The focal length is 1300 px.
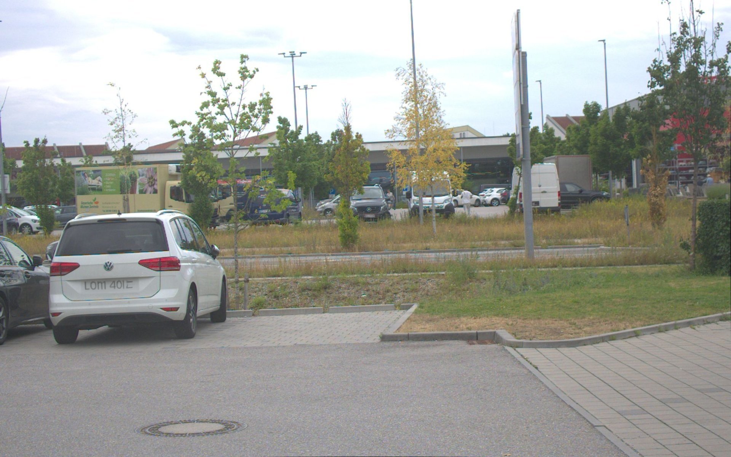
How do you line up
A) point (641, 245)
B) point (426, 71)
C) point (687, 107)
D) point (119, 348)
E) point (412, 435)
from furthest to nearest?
point (426, 71), point (641, 245), point (687, 107), point (119, 348), point (412, 435)

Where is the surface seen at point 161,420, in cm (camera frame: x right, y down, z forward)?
(-149, 144, 962)

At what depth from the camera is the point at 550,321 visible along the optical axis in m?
16.0

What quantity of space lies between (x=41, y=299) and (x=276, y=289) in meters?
12.3

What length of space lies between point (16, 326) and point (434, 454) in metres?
9.99

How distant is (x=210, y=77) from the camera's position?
24.4 meters

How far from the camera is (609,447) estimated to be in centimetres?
819

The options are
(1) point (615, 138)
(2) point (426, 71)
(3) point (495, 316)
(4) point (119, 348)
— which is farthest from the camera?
(1) point (615, 138)

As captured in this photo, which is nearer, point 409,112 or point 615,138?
point 409,112

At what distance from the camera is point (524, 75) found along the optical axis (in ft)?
110

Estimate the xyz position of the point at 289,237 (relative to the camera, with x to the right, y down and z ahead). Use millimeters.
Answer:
(-3015, 542, 53168)

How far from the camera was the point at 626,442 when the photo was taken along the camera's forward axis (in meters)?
8.43

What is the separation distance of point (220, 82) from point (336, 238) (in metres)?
27.8

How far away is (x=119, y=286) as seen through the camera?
15.9 metres

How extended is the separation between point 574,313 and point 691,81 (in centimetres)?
929

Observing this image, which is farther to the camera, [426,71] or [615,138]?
[615,138]

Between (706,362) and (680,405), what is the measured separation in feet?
7.87

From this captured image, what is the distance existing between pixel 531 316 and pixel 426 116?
122ft

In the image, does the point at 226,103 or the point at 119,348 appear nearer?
the point at 119,348

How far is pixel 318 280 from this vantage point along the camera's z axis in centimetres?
2838

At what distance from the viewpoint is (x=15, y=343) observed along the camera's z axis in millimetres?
16998

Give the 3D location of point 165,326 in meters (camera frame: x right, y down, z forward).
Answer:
(-2.49, 1.28, 16.41)

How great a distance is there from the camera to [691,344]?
44.4 ft
